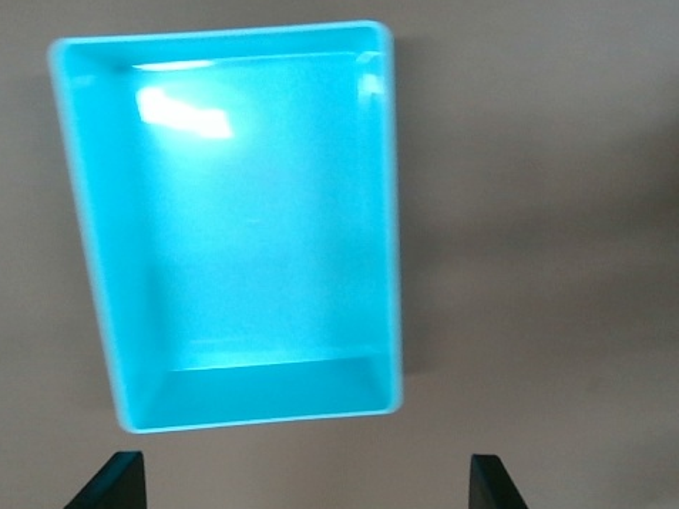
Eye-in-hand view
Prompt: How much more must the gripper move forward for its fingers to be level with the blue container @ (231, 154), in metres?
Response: 0.37 m or so.

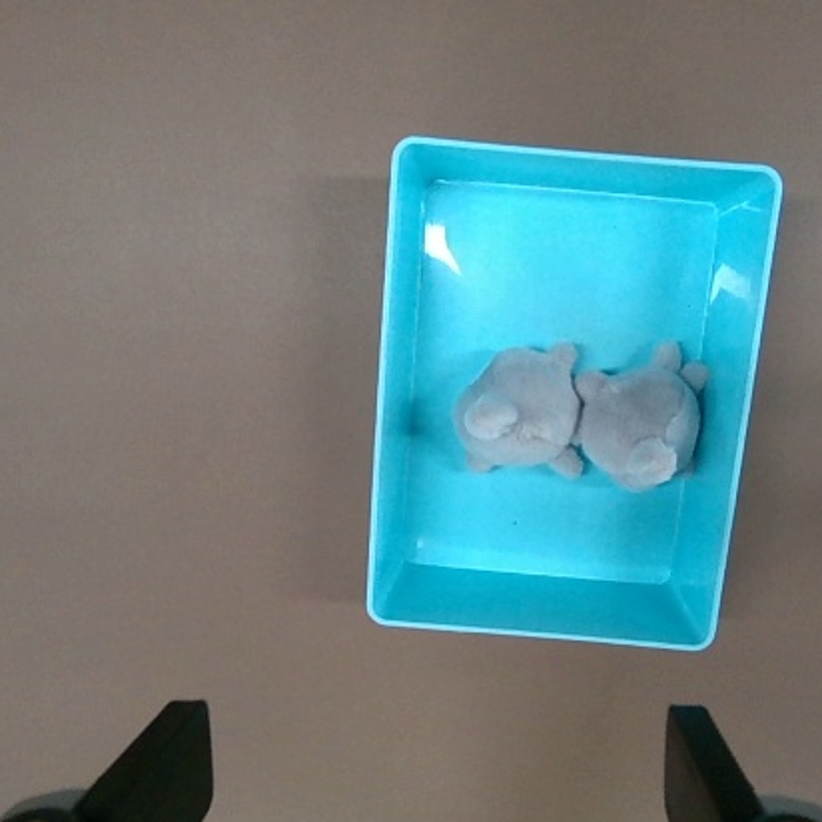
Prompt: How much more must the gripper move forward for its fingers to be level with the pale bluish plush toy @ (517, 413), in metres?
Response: 0.38 m or so.

